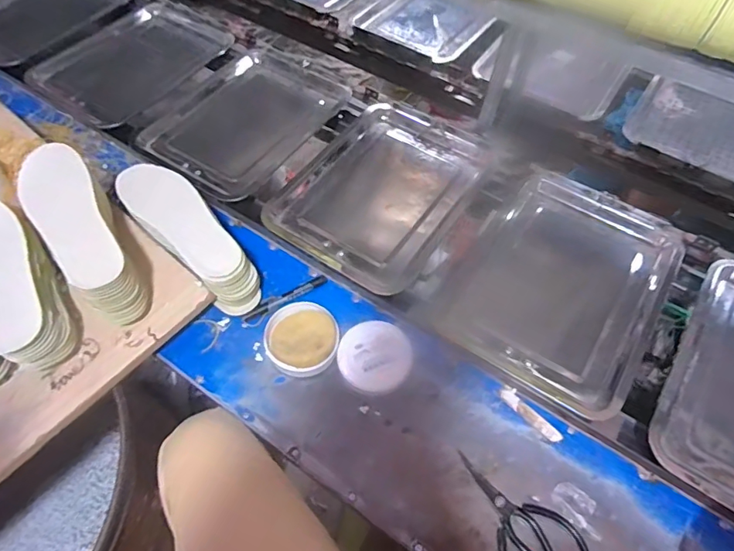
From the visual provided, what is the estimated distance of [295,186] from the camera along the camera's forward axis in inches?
32.11

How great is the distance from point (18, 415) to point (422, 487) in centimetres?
51.5

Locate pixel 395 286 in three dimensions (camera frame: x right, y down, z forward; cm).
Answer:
(4.3, 1.7, 73.6)

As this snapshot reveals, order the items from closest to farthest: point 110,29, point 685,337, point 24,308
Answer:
point 24,308, point 685,337, point 110,29

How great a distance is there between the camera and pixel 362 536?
1.045 meters

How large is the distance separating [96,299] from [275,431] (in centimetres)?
27.6

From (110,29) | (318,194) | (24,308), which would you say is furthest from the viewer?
(110,29)

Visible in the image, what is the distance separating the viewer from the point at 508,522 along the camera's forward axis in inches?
23.13

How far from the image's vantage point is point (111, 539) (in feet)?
1.870

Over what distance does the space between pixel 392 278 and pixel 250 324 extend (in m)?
0.224

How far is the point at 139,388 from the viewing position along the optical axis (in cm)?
125.0

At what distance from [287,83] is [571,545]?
0.906 meters

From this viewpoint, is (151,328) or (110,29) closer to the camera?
(151,328)

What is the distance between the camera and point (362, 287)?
2.425ft

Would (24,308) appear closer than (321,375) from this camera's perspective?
Yes

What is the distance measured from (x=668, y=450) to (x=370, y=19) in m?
1.003

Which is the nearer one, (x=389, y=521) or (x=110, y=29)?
(x=389, y=521)

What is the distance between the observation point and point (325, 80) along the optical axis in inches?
38.07

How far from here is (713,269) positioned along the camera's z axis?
714 millimetres

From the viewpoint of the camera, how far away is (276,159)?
0.844 meters

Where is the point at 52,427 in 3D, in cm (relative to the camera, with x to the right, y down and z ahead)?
(-39.5, 19.1, 61.1)

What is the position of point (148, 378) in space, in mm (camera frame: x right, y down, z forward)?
(-567, 265, 1257)

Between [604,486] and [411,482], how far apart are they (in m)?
0.242
